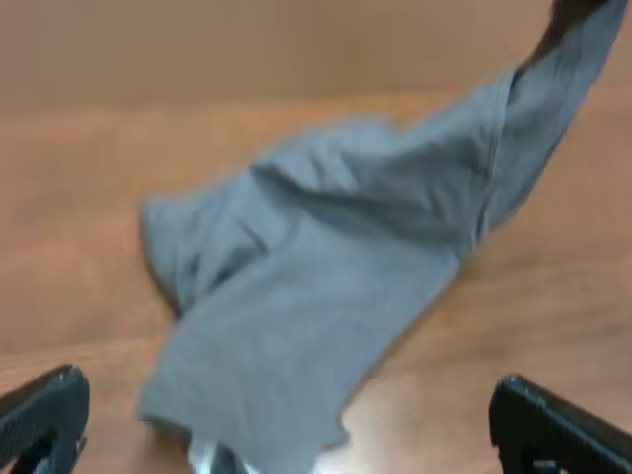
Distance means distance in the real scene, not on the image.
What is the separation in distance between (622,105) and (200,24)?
0.774 meters

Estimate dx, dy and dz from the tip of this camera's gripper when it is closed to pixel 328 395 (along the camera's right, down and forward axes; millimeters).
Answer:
(16, 92, 246)

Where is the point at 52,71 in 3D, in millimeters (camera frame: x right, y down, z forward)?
(-341, -214, 530)

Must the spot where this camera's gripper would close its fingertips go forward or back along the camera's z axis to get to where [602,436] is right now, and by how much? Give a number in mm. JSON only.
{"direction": "back", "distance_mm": 27}

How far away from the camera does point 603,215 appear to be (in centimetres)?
58.5

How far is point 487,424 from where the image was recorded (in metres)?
0.365

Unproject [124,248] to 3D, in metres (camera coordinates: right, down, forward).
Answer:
(-0.206, 0.012, 0.447)

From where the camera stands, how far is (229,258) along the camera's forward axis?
1.201ft

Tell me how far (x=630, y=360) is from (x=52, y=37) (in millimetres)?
731

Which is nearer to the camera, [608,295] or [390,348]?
[390,348]

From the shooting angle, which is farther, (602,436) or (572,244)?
(572,244)

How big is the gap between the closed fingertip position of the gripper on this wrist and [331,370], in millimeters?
268

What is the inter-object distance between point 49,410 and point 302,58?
61.6cm

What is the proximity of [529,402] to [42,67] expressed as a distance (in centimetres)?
63.8

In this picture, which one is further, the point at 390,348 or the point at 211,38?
the point at 211,38

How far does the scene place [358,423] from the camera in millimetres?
351

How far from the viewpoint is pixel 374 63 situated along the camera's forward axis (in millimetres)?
659

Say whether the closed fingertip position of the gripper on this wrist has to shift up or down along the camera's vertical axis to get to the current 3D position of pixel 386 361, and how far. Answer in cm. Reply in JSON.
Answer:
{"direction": "down", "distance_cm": 7.9}

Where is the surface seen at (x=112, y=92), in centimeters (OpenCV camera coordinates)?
(-28.1, -19.9, 57.2)

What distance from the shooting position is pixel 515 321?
0.444 m

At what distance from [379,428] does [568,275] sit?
0.298 metres

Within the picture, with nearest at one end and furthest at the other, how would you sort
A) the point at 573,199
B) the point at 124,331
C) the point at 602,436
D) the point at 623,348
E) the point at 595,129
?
the point at 602,436 < the point at 124,331 < the point at 623,348 < the point at 573,199 < the point at 595,129

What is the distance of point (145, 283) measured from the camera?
0.418m

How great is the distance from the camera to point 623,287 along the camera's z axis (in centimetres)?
49.6

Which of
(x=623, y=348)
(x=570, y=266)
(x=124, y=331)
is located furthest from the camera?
(x=570, y=266)

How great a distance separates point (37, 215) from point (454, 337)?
18.38 inches

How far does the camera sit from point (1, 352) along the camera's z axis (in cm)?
35.0
